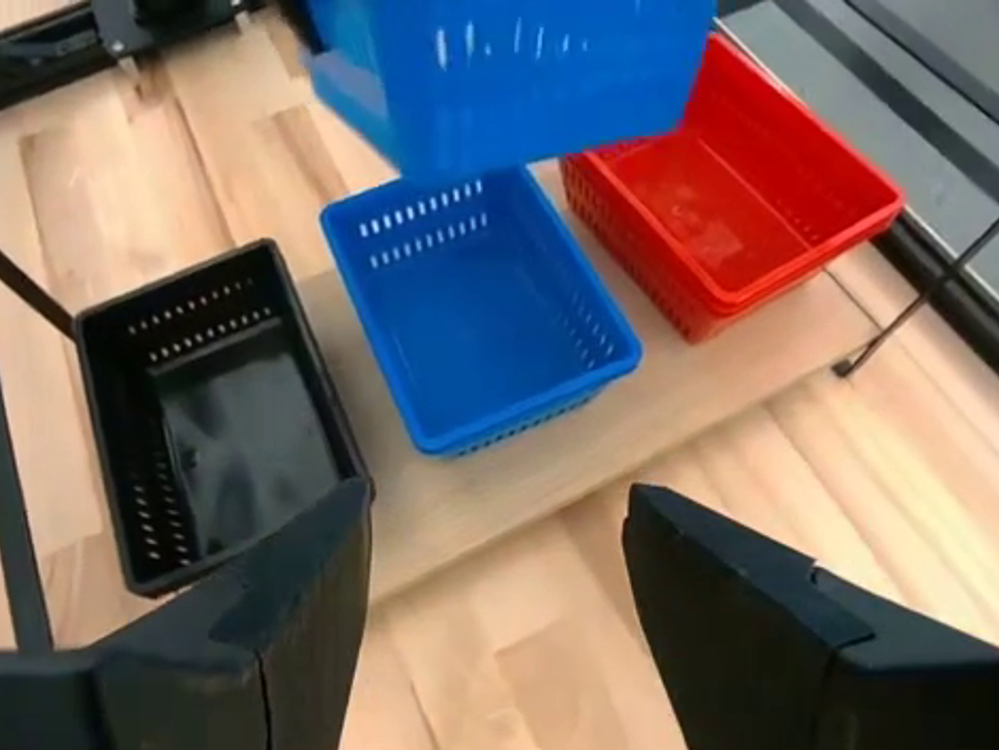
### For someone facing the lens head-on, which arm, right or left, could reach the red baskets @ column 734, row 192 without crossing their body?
left

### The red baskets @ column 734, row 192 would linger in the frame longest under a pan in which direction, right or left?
right

